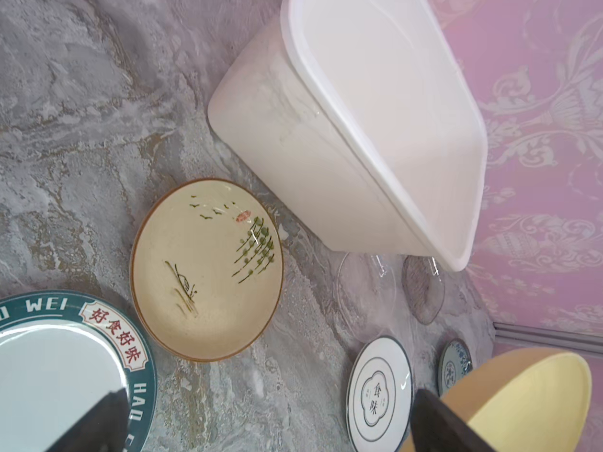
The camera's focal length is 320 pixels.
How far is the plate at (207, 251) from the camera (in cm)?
36.2
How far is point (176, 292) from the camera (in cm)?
33.5
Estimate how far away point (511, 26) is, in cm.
44.7
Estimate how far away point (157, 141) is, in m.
0.34
